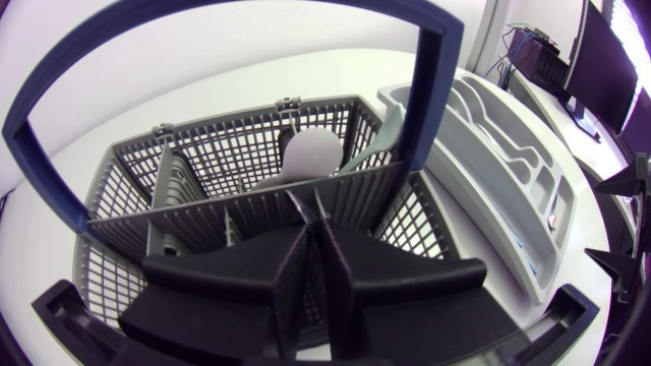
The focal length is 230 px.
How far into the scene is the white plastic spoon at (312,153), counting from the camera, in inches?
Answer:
Approx. 4.9 in.
